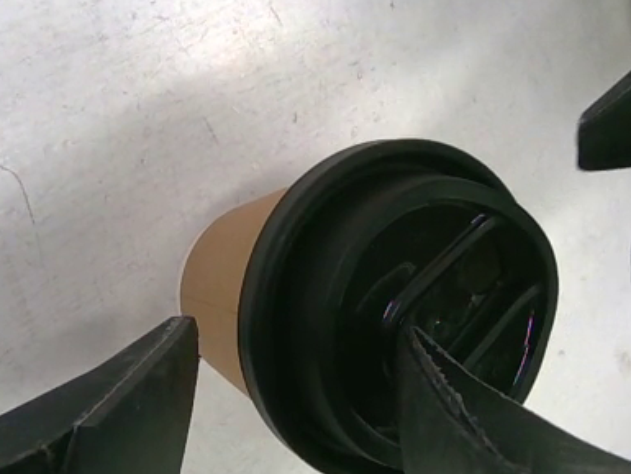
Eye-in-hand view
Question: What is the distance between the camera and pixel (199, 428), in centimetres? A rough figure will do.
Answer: About 23 centimetres.

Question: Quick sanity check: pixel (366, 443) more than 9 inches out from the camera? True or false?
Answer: False.

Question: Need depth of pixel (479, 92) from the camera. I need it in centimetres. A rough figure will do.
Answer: About 31 centimetres.

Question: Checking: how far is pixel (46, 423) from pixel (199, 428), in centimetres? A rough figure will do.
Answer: About 16 centimetres.

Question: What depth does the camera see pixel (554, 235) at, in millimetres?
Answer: About 334 millimetres.

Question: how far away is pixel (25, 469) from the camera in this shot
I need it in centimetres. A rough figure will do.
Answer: About 7 centimetres.

